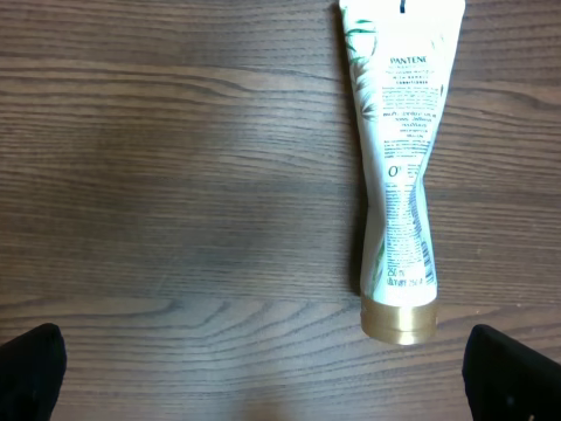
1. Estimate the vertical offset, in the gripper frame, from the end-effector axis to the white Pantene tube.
up 0.068 metres
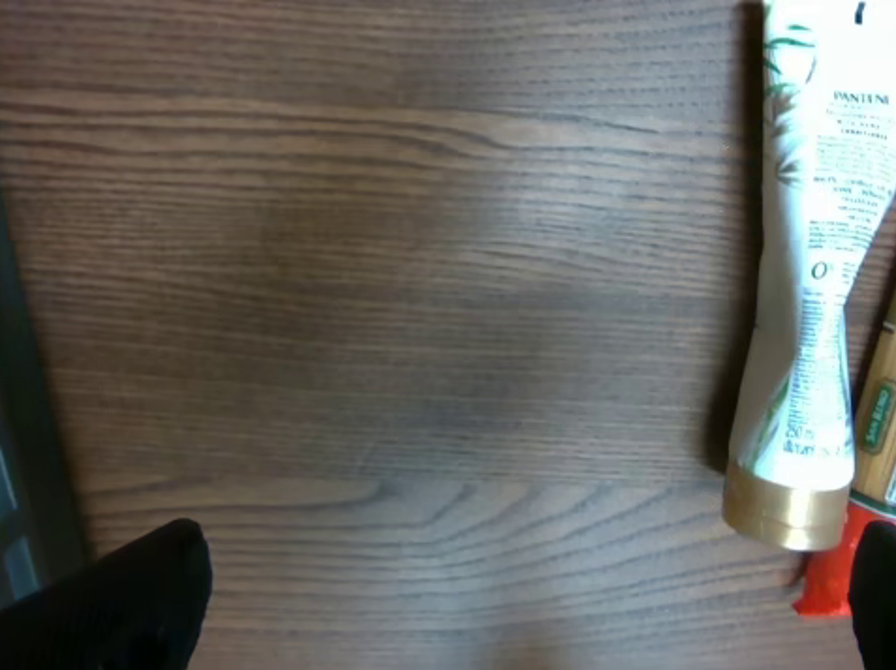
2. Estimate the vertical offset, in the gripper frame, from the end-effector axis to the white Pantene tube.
up 0.069 metres
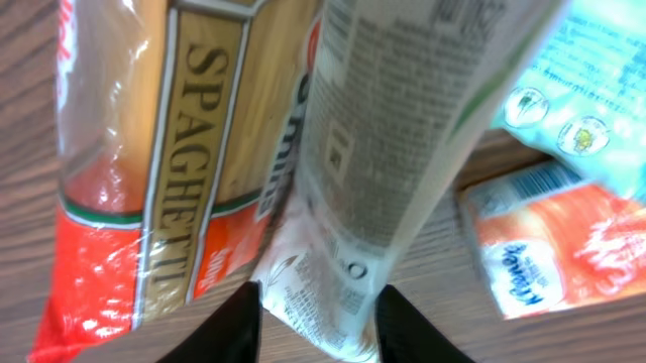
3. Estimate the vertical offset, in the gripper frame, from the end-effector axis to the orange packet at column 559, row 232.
up 0.006 metres
